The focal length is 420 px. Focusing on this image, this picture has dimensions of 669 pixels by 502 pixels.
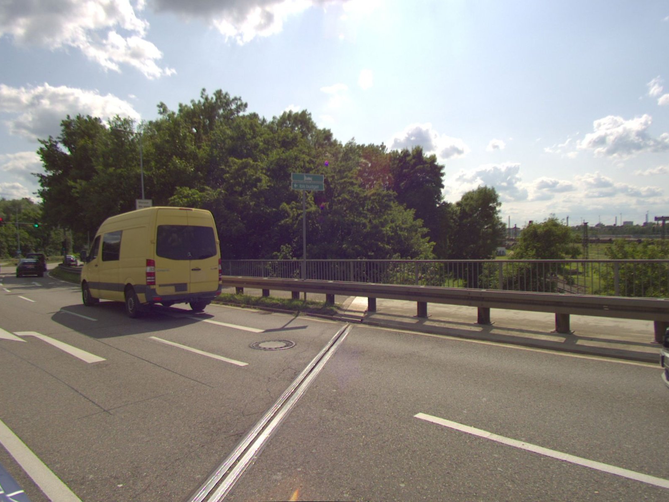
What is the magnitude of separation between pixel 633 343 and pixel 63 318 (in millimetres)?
12090

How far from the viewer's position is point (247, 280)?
1330cm

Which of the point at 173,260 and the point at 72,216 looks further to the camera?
the point at 72,216

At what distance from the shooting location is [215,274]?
9689 mm

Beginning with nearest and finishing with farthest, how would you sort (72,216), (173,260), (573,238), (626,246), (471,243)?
(173,260) → (626,246) → (72,216) → (573,238) → (471,243)

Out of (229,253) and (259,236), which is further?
(259,236)

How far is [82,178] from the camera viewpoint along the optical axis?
30.7m

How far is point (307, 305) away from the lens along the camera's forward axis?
36.3ft

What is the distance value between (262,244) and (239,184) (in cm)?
347

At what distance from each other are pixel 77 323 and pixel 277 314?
477cm

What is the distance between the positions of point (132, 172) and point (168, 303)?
24.3 metres

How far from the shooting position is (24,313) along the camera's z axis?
11446mm

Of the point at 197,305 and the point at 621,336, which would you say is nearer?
the point at 621,336

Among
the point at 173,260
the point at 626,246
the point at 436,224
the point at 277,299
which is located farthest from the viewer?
the point at 436,224

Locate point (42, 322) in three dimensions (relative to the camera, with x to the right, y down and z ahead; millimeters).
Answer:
(-7126, 1703, 9815)

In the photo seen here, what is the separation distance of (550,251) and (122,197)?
1316 inches

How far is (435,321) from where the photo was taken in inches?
341

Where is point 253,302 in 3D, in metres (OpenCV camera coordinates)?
(-2.40, 1.47, 12.17)

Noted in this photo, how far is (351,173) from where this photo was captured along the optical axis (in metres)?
24.3

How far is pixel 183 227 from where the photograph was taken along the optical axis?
907 cm

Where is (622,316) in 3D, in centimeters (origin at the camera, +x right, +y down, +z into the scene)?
(431, 96, 650)

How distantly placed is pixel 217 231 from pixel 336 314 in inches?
136

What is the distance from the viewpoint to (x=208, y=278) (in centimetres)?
954
